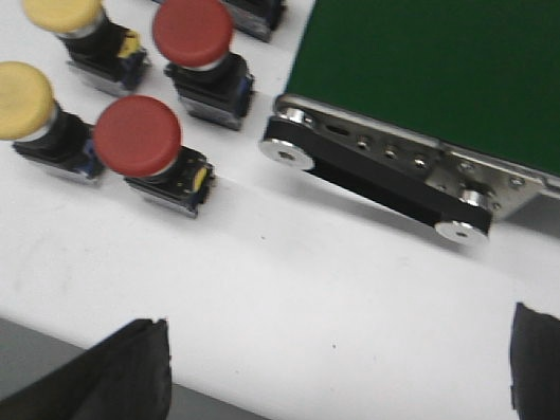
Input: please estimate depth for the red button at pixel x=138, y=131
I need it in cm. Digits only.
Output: 23.2
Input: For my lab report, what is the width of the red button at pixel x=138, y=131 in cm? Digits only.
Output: 3.8
